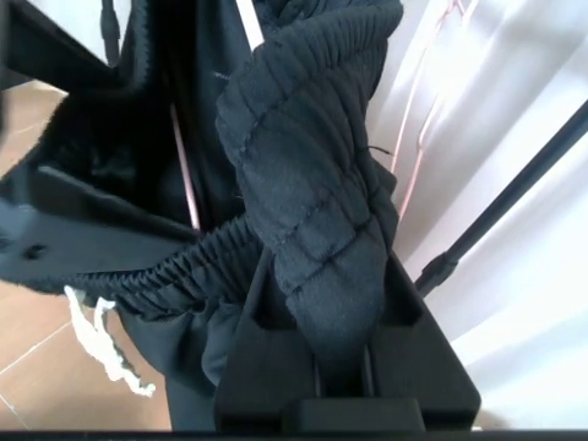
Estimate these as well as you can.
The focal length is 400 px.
Looking at the spot at pixel (527, 293) and the spot at pixel (538, 99), the camera sits closer to the spot at pixel (538, 99).
Between the spot at pixel (535, 233) and the spot at pixel (10, 376), the one that lies farther from the camera is the spot at pixel (10, 376).
Along the optical axis, the spot at pixel (462, 319) is offset behind the spot at pixel (477, 197) by twenty-two centimetres.
From the viewpoint of this photo, the spot at pixel (553, 406) is one hundred one centimetres away.
As the crow flies, the spot at pixel (538, 99) to the spot at pixel (527, 293) is forty-three centimetres.
